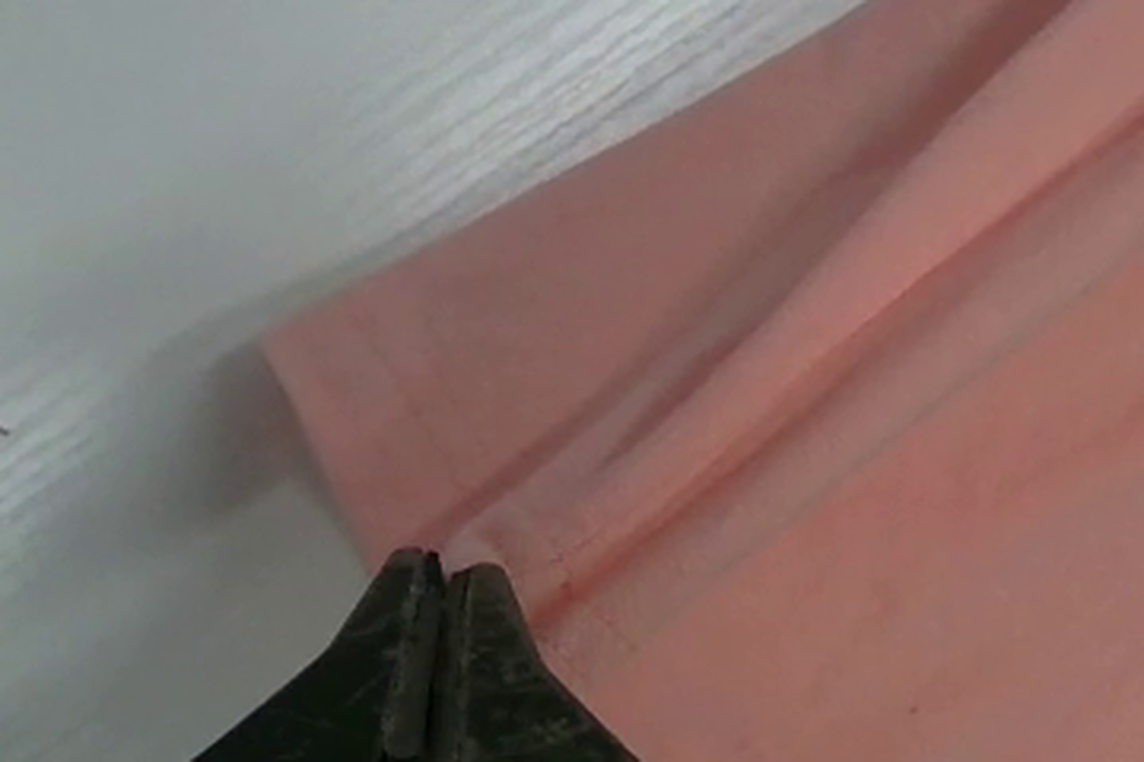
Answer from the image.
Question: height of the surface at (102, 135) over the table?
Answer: 0 inches

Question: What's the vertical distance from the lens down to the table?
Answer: 9 inches

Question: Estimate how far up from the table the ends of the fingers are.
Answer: 3 inches

